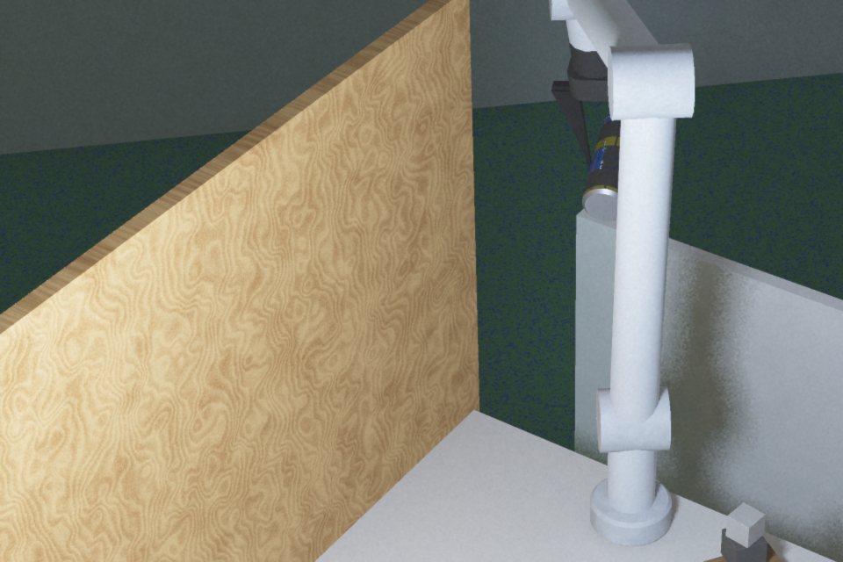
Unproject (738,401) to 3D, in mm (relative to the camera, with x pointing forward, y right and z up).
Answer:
(2915, 405, -154)

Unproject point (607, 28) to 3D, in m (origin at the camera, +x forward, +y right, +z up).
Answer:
(2.292, 0.186, 0.253)

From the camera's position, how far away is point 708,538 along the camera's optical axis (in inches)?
102.75

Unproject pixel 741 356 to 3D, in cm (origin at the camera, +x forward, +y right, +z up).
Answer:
(287.1, 40.2, -9.4)

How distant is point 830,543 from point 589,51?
80.2 centimetres

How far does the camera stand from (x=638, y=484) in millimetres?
2571

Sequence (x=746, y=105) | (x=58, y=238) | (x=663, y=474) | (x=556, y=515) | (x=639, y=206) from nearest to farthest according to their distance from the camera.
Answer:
1. (x=639, y=206)
2. (x=556, y=515)
3. (x=663, y=474)
4. (x=58, y=238)
5. (x=746, y=105)

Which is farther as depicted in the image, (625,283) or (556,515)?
(556,515)

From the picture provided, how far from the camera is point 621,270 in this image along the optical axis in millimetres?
2359

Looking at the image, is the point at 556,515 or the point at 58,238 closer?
the point at 556,515

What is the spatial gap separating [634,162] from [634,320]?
221 mm

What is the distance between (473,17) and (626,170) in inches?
109.56

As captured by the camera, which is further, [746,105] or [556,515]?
[746,105]

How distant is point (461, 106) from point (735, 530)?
1.827 feet

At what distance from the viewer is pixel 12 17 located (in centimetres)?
485.7

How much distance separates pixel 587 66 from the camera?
8.347ft

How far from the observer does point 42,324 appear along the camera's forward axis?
80.58 inches

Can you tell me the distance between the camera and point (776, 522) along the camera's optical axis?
9.802 feet

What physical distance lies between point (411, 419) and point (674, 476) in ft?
1.714

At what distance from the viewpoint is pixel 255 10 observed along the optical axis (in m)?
4.922

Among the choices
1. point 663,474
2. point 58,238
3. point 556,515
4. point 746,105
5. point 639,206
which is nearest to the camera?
point 639,206

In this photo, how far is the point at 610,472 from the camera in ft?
8.470

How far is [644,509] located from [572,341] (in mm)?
1852
